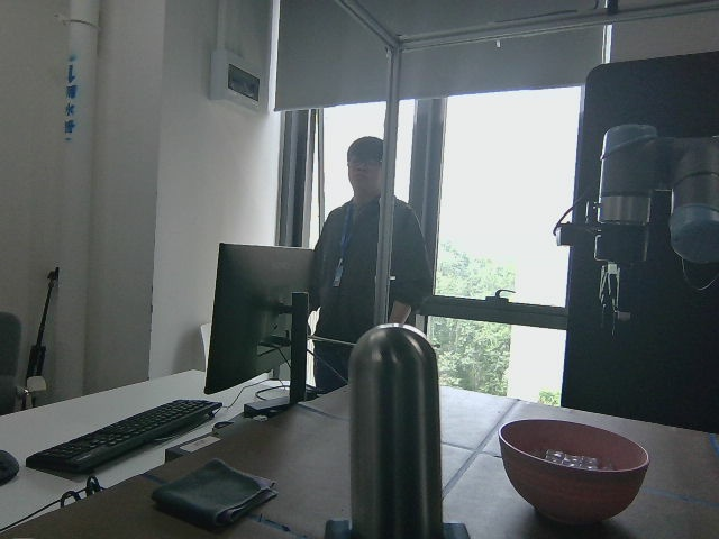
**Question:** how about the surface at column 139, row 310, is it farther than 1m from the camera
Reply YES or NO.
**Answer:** YES.

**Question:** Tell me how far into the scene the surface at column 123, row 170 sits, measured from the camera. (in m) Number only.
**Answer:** 2.322

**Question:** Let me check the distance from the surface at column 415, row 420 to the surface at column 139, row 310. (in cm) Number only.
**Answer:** 238.5

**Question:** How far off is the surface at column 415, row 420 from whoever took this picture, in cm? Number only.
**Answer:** 12.9

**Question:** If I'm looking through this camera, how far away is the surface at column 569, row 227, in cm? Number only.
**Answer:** 84.2

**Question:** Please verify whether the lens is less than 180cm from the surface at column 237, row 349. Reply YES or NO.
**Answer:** YES.

